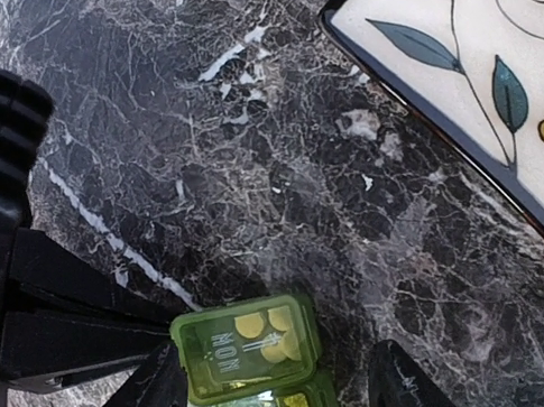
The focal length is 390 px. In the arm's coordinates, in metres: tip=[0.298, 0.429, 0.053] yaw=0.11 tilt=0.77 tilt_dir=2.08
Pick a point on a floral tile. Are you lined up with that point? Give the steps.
Floral tile: pixel (485, 14)
Where the gripper would land if lowered vertically: (293, 350)
Error right in the image ~ 0.074 m
Error up in the image ~ 0.113 m
Image right, in the arm's axes = (cos(yaw), sin(yaw)) = (cos(0.11), sin(0.11)) = (0.994, 0.110)
Image up, in the arm's axes = (-sin(yaw), cos(yaw)) = (-0.110, 0.994)
Move = error right * image right + error up * image up = 0.074 * (0.994, 0.110) + 0.113 * (-0.110, 0.994) = (0.061, 0.120) m
New position = tip + move = (0.298, 0.429) + (0.061, 0.120) = (0.359, 0.549) m
Length of the move = sqrt(0.061**2 + 0.120**2) = 0.135 m
Lined up (within 0.02 m)? 0.135 >= 0.02, so no
